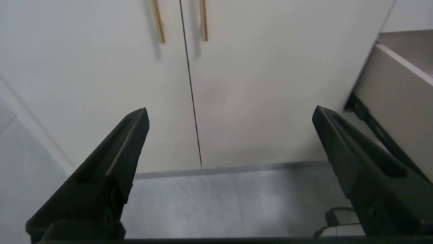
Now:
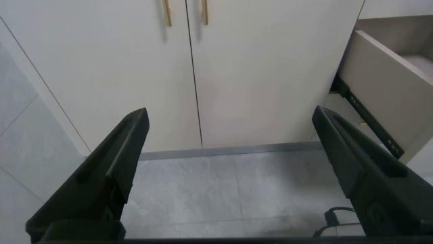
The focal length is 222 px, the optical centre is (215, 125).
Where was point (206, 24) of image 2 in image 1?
[205, 39]
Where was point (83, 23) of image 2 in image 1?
[61, 39]
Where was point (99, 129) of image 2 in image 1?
[88, 150]
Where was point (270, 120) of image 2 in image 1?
[277, 140]
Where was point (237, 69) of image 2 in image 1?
[240, 87]
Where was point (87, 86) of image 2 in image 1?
[71, 107]
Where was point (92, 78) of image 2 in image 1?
[76, 98]
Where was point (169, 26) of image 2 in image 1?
[161, 40]
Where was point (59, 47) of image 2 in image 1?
[36, 66]
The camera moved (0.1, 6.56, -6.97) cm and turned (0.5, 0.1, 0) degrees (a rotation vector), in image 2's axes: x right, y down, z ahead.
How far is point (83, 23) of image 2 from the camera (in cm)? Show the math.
In image 1: (61, 39)
Lens distortion: small
With the camera's turn undone = (61, 39) rotated by (-0.5, -0.1, 0) degrees = (61, 41)
Parallax in x = 61 - 83 = -22 px
Pixels from centre = 61 - 215 = -154 px
Depth = (focal length * move right - pixels from centre * move ahead) / parallax = (222 * 0.1 - (-154) * (-6.97)) / (-22) = (22.2 - 1073.38) / (-22) = -1051.18 / (-22) = 47.8 cm
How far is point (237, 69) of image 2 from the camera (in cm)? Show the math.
In image 1: (240, 87)
Lens distortion: small
With the camera's turn undone = (240, 87) rotated by (-0.5, -0.1, 0) degrees = (240, 89)
Parallax in y = 89 - 69 = 20 px
Pixels from centre = 89 - 125 = -36 px
Depth = (focal length * move down - pixels from centre * move ahead) / parallax = (222 * 6.56 - (-36) * (-6.97)) / 20 = (1456.32 - 250.92) / 20 = 1205.4 / 20 = 60.3 cm
